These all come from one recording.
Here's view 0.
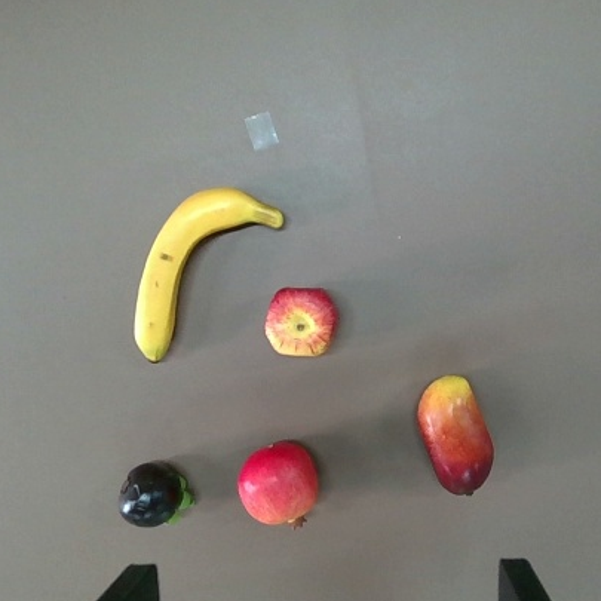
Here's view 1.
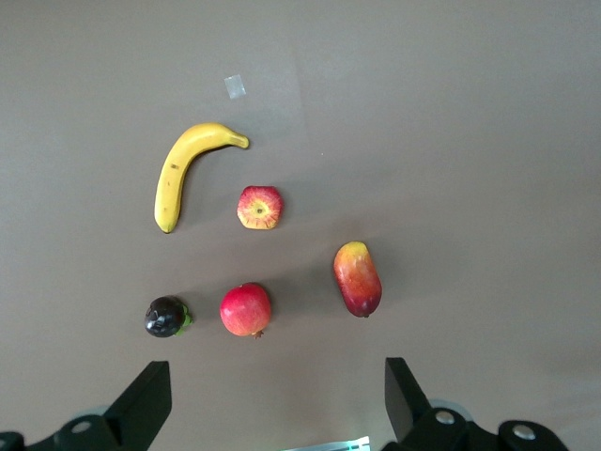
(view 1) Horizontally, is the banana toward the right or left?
left
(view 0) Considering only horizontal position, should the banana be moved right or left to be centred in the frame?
right
